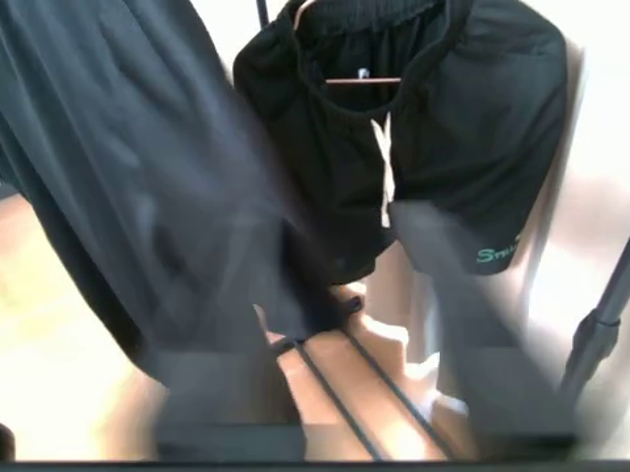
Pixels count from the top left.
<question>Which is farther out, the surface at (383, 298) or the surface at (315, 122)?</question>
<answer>surface at (383, 298)</answer>
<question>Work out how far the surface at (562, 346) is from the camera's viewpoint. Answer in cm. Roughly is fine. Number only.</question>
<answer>74</answer>
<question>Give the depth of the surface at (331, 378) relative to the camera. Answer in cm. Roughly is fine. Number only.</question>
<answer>126</answer>
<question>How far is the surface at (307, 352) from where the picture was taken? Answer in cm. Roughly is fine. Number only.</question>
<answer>133</answer>
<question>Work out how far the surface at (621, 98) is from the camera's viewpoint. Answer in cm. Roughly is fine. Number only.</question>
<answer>47</answer>
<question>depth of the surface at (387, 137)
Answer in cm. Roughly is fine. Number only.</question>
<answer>53</answer>
